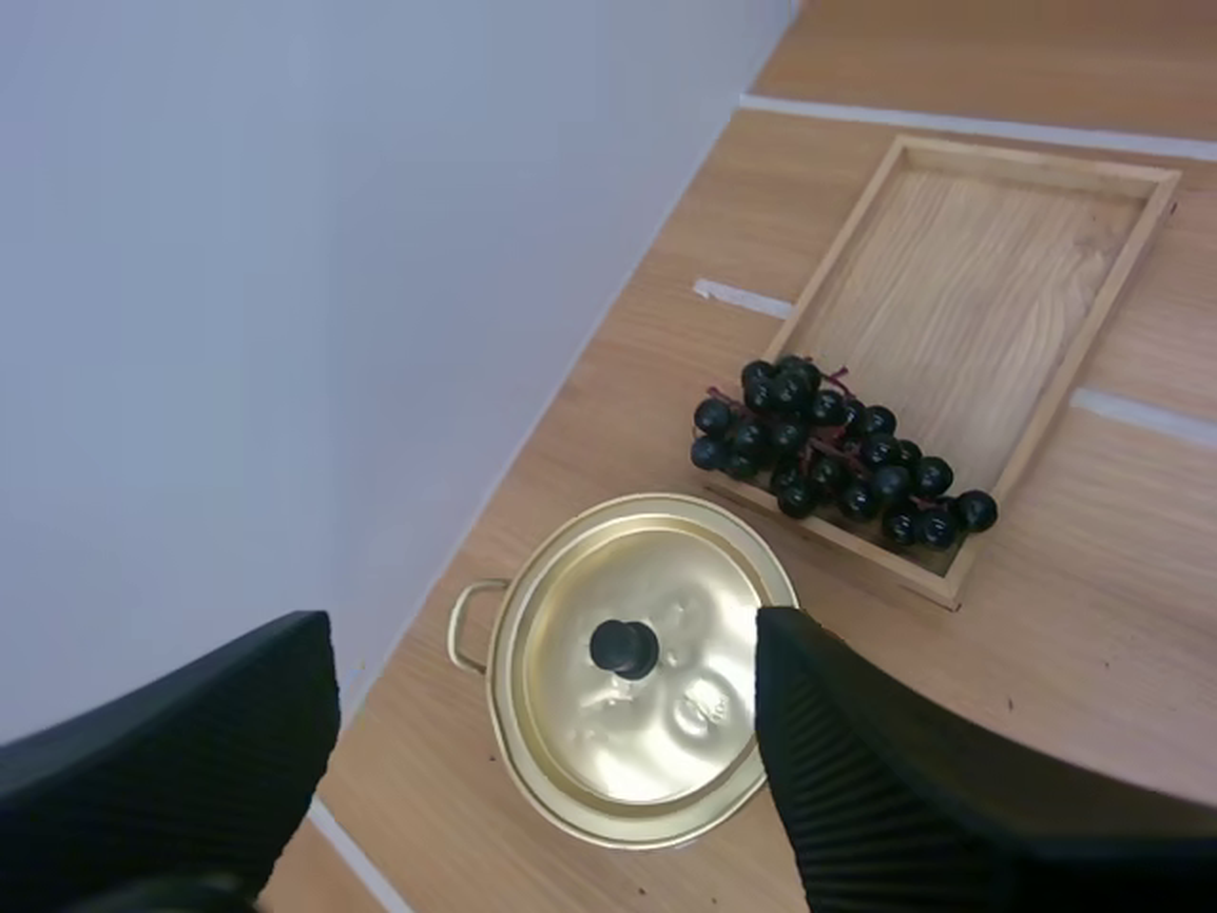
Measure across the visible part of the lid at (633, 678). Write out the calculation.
Actual size ≈ 15.4 cm
Edges: (604, 844), (667, 496)
Apparent size = √((667 - 604)² + (844 - 496)²) = 354 px
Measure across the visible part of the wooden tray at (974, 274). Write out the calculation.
Actual size ≈ 15.1 cm
Edges: (852, 212), (1091, 346)
Apparent size = √((1091 - 852)² + (346 - 212)²) = 274 px
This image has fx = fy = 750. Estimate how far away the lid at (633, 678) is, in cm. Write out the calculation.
Distance = focal length × actual size / apparent size = 750 × 15.4 / 354 = 32.6 cm
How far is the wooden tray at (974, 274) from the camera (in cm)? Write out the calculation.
Distance = focal length × actual size / apparent size = 750 × 15.1 / 274 = 41.3 cm
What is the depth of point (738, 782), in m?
0.30
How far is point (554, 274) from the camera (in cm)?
51.4
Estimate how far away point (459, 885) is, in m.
0.40
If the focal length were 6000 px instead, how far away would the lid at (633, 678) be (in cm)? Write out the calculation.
Distance = focal length × actual size / apparent size = 6000 × 15.4 / 354 = 261.0 cm
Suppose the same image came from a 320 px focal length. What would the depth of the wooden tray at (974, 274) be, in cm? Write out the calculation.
Distance = focal length × actual size / apparent size = 320 × 15.1 / 274 = 17.6 cm
